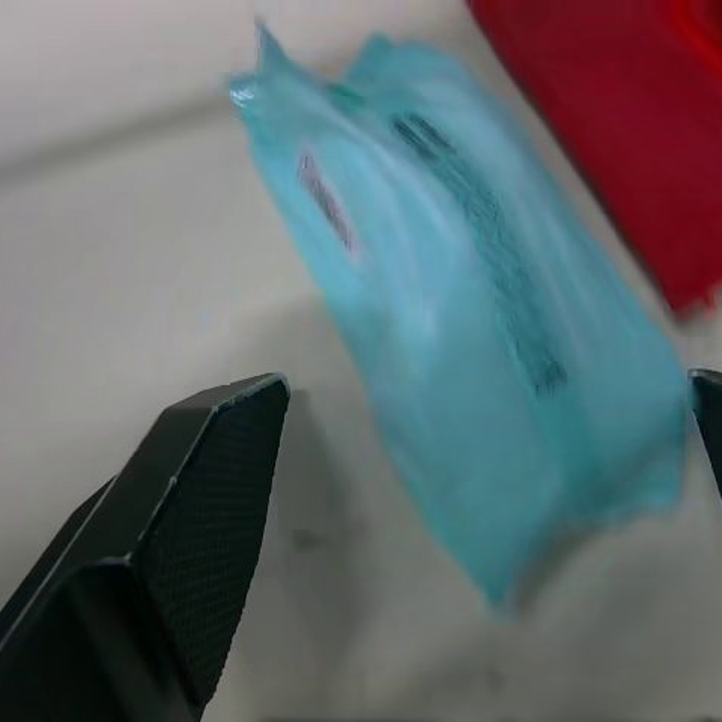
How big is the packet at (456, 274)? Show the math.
Actual span ≈ 9.2 cm
Endpoints: (342, 77), (601, 525)
Span in the image = √((601 − 342)² + (525 − 77)²) = 517 px
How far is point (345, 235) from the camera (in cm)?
9.4
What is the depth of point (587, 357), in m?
0.090
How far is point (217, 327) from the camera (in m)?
0.107
